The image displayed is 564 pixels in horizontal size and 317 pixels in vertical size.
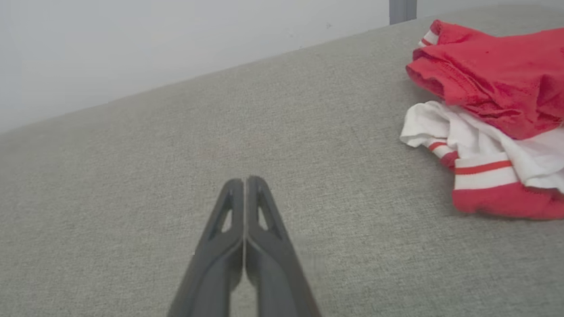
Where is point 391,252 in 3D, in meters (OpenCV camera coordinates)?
(0.060, 0.052, 0.199)

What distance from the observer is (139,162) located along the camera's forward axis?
29.3cm

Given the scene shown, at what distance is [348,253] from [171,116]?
0.230m

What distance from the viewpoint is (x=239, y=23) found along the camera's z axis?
561mm

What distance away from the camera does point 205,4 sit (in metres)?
0.529

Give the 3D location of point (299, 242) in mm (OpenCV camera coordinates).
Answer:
(11, 51, 212)

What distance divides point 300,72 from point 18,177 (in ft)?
1.054

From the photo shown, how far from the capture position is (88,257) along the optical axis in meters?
0.229

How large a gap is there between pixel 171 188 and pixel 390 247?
0.161 m

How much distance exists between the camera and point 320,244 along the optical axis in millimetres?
208

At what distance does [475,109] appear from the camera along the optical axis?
220mm

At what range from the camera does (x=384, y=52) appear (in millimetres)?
361

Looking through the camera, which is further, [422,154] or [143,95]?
[143,95]

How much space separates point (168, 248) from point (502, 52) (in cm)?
27.1

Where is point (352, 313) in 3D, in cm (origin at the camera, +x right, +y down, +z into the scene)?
(3.5, 7.8, 18.2)

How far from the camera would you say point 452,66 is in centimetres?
24.5

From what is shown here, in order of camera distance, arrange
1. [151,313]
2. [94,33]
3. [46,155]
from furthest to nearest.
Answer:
[94,33] → [46,155] → [151,313]

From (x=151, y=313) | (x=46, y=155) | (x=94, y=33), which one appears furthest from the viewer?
(x=94, y=33)

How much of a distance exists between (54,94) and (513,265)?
2.166ft

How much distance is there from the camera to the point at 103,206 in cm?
26.2

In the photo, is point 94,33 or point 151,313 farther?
point 94,33

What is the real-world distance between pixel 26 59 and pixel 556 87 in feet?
2.204

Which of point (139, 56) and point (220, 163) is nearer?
point (220, 163)
